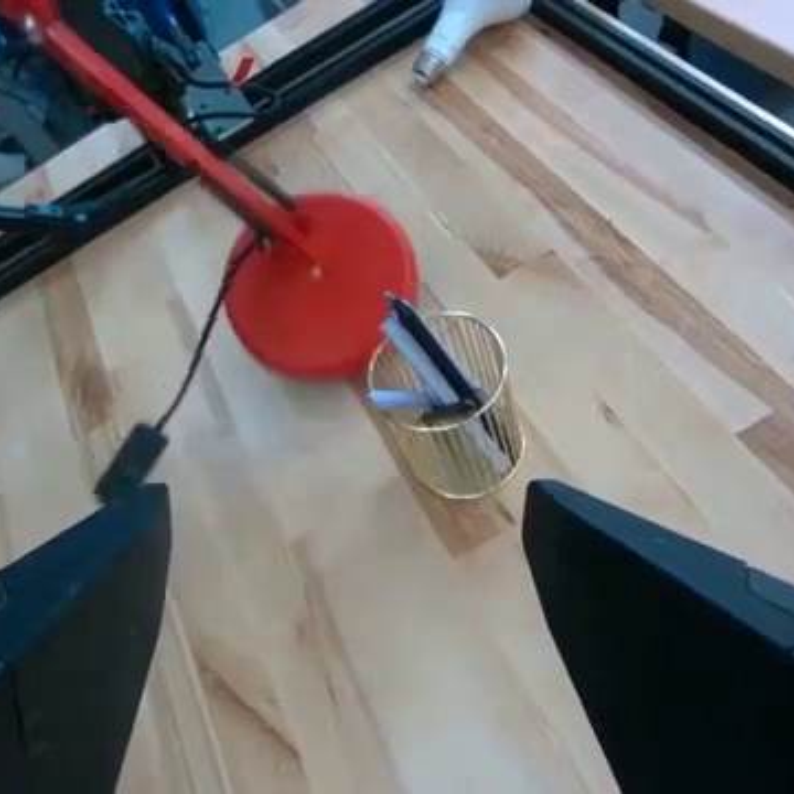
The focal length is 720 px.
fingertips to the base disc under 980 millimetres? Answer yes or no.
yes

